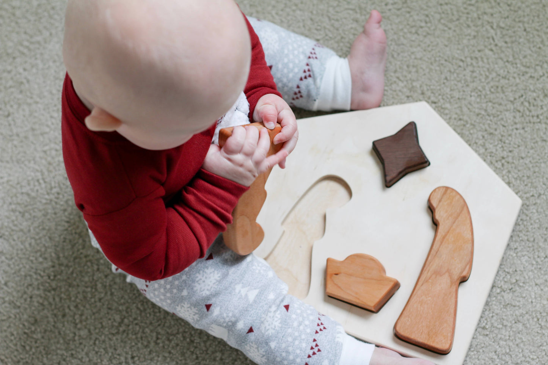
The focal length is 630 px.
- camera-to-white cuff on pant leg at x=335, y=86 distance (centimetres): 71
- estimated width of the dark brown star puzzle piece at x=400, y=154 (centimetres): 6
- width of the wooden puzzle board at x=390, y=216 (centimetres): 27
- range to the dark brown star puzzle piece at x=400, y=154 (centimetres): 65
